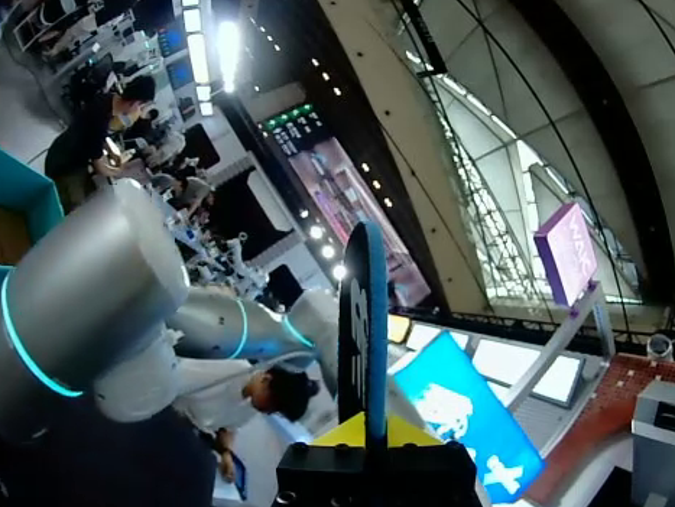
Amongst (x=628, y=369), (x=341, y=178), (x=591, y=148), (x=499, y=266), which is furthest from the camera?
(x=341, y=178)

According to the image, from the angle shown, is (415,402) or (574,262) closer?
(415,402)

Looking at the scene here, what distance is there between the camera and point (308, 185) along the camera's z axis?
6339mm

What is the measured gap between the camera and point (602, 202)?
9.686 ft

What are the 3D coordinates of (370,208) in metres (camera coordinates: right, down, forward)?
(0.701, -0.975, 6.558)

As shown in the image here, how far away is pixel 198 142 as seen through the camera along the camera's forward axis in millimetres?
5625

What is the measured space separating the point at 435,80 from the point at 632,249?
4.239m

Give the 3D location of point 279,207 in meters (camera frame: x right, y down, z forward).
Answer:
(-1.205, -0.969, 6.240)

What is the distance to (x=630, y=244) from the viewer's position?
271.1 cm

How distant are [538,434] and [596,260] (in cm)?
154.1

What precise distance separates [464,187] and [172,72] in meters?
6.182

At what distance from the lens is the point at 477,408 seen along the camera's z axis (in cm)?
120.5

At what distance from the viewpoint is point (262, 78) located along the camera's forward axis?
19.342ft

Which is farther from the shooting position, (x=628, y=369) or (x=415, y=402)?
(x=628, y=369)

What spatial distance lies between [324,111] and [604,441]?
283.49 inches

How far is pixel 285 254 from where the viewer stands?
6.159m

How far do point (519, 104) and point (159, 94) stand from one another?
6015mm

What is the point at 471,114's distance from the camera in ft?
14.718

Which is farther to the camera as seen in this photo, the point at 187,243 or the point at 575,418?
the point at 187,243

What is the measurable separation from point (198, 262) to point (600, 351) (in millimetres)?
4818

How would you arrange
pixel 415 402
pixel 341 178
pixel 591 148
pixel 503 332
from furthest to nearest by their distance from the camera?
pixel 341 178 → pixel 503 332 → pixel 591 148 → pixel 415 402

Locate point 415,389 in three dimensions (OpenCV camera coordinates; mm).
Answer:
(344, 611, 1249)

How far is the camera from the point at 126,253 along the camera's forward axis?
12.7cm
